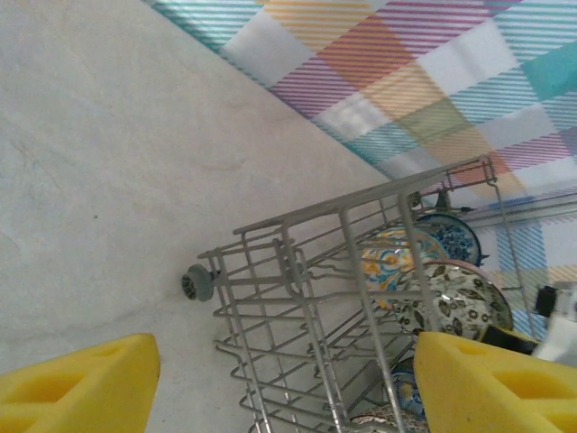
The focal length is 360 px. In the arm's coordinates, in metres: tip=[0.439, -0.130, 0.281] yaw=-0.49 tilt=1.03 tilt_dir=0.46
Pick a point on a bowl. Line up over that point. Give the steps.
Bowl: pixel (470, 304)
Spot straight below the gripper: (51, 340)
Error right in the image ~ 0.307 m
Error up in the image ~ 0.029 m
Image right, in the arm's axes = (cos(yaw), sin(yaw)) = (cos(-0.49), sin(-0.49)) = (0.882, -0.471)
Image up, in the arm's axes = (-sin(yaw), cos(yaw)) = (0.471, 0.882)
Move = error right * image right + error up * image up = 0.307 * (0.882, -0.471) + 0.029 * (0.471, 0.882) = (0.284, -0.119) m
New position = tip + move = (0.439, -0.130) + (0.284, -0.119) = (0.723, -0.249) m
Distance to move = sqrt(0.284**2 + (-0.119)**2) = 0.308 m
Lined up already (within 0.02 m)? 0.308 >= 0.02, so no
